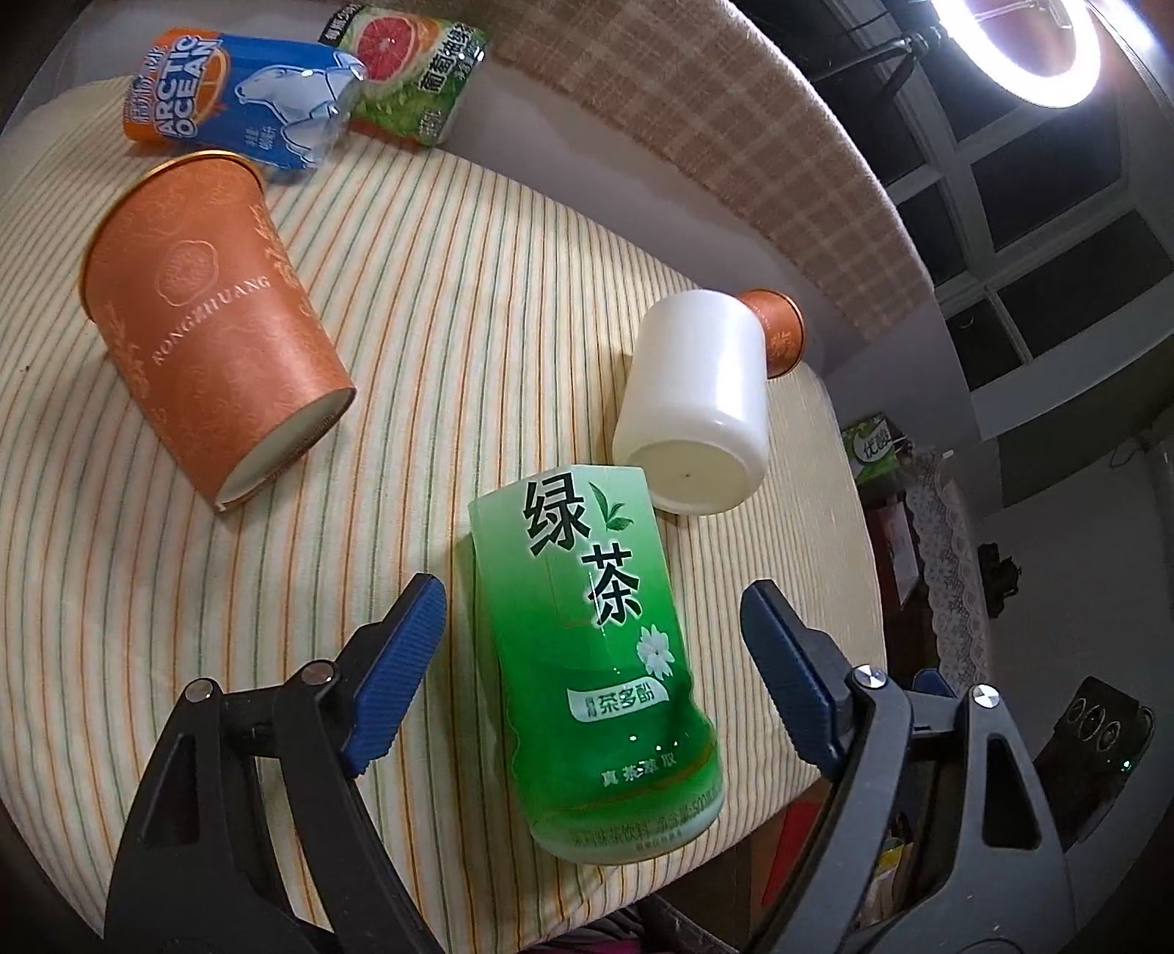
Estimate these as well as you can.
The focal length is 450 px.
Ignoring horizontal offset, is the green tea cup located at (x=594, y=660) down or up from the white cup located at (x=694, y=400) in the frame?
down
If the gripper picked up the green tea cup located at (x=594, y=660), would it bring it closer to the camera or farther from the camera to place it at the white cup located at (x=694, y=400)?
farther
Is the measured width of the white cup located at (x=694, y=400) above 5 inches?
no
